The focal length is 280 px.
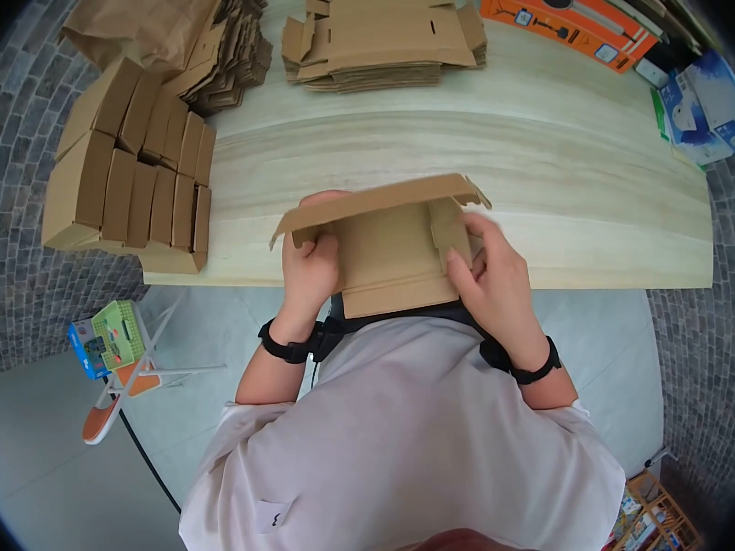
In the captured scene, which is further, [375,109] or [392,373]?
[375,109]

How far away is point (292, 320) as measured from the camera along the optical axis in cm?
31.3

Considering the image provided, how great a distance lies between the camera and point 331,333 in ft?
1.193

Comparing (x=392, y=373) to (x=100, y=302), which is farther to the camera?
(x=100, y=302)

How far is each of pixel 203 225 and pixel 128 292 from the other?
4.091ft

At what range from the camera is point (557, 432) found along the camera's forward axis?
0.203 metres

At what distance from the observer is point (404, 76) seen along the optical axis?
0.306m

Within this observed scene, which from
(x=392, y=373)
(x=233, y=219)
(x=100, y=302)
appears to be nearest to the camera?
(x=392, y=373)

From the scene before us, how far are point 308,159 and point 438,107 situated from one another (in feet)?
0.636

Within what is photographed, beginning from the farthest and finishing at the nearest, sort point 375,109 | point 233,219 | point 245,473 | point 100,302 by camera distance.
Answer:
point 100,302, point 233,219, point 375,109, point 245,473

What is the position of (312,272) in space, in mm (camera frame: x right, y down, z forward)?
(-56, -3, 286)

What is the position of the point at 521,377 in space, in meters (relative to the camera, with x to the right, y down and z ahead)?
(0.198, 0.129, 0.307)

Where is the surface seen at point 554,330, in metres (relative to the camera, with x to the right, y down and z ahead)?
(0.837, 0.242, 1.051)

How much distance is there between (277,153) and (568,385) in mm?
534

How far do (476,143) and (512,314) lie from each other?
0.219 meters

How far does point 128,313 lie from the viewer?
0.791m

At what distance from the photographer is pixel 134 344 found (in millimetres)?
778

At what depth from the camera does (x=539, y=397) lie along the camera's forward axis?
0.296 m

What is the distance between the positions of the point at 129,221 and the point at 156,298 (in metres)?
1.386

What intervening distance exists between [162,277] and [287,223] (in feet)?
1.168

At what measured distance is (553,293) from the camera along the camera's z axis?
3.262 feet

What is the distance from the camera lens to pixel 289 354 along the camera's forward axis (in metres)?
0.336

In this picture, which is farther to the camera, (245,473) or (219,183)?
(219,183)
